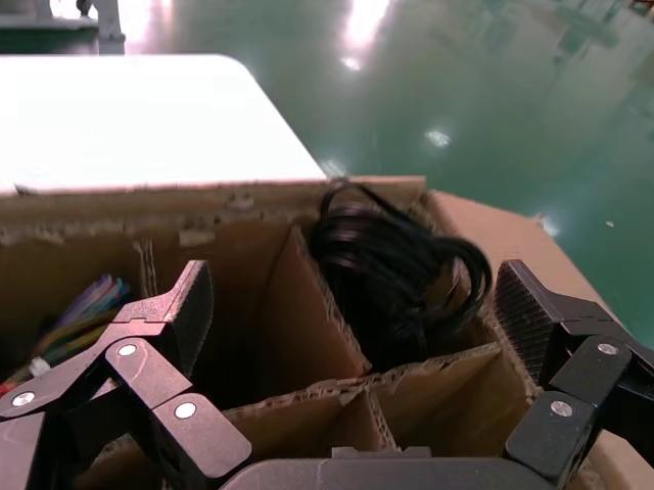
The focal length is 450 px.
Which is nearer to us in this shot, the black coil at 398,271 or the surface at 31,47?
the black coil at 398,271
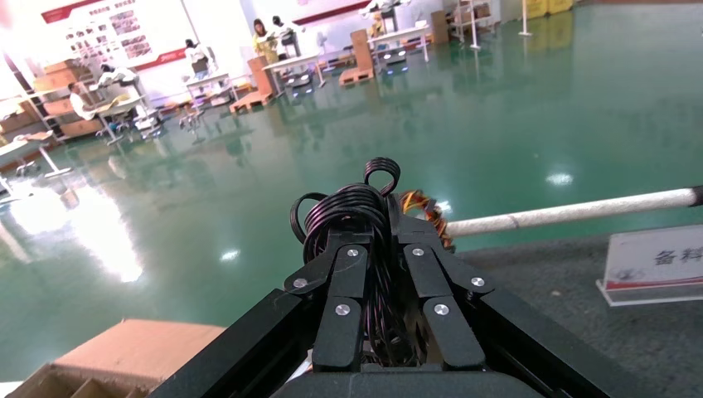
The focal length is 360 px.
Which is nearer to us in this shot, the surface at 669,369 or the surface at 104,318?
the surface at 669,369
